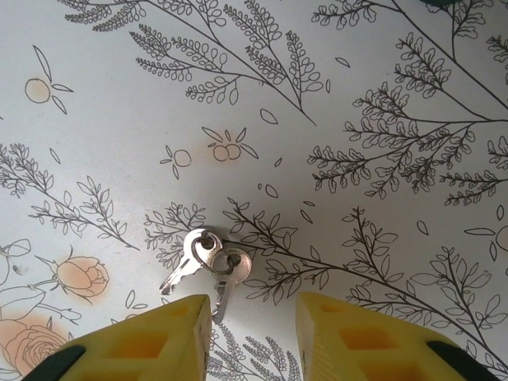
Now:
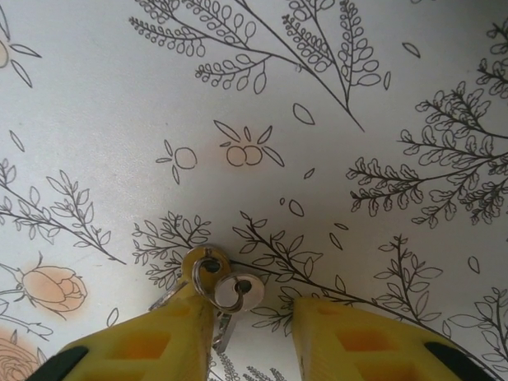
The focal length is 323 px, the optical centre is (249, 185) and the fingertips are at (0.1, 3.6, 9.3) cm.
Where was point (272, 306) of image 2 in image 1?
[261, 278]
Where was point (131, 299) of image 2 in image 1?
[144, 280]
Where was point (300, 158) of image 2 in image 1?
[270, 150]
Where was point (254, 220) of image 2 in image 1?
[239, 204]
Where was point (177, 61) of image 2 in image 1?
[171, 85]
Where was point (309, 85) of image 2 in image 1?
[271, 94]
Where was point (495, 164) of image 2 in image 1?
[422, 142]
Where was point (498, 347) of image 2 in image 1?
[457, 301]
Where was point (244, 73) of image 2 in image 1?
[221, 90]
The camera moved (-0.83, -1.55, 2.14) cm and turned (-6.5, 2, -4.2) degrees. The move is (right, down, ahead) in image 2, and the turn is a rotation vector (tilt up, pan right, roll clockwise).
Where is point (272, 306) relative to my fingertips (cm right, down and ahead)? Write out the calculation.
Match in image 1: (261, 278)
Lens distortion: small
Without the rotation = (261, 278) rotated by (6.5, -2, 4.2) degrees = (244, 240)
Parallax in y = 240 - 306 = -66 px
Pixels from centre = 240 - 185 = 55 px
Depth = (focal length × move down - pixels from centre × move ahead) / parallax = (323 × (-1.55) - 55 × 2.14) / (-66) = (-500.65 - 117.7) / (-66) = -618.35 / (-66) = 9.4 cm
Right of the camera = (x - centre x) × depth / focal length = (272 - 249) × 9.4 / 323 = 0.7 cm
Down from the camera = (y - centre y) × depth / focal length = (306 - 185) × 9.4 / 323 = 3.5 cm
From the fingertips = (right, down, depth) - fingertips = (0.7, 3.5, 9.4) - (0.1, 3.6, 9.3) = (0.6, -0.1, 0.1) cm
Would the fingertips close on that exact spot? yes
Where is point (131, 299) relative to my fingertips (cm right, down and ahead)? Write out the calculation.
Match in image 1: (144, 280)
Lens distortion: small
Without the rotation = (144, 280) rotated by (6.5, -2, 4.2) degrees = (129, 234)
Parallax in y = 234 - 299 = -65 px
Pixels from centre = 234 - 185 = 49 px
Depth = (focal length × move down - pixels from centre × move ahead) / parallax = (323 × (-1.55) - 49 × 2.14) / (-65) = (-500.65 - 104.86) / (-65) = -605.51 / (-65) = 9.3 cm
Right of the camera = (x - centre x) × depth / focal length = (131 - 249) × 9.3 / 323 = -3.4 cm
Down from the camera = (y - centre y) × depth / focal length = (299 - 185) × 9.3 / 323 = 3.3 cm
From the fingertips = (right, down, depth) - fingertips = (-3.4, 3.3, 9.3) - (0.1, 3.6, 9.3) = (-3.5, -0.3, 0.0) cm
Would the fingertips close on that exact spot? maybe
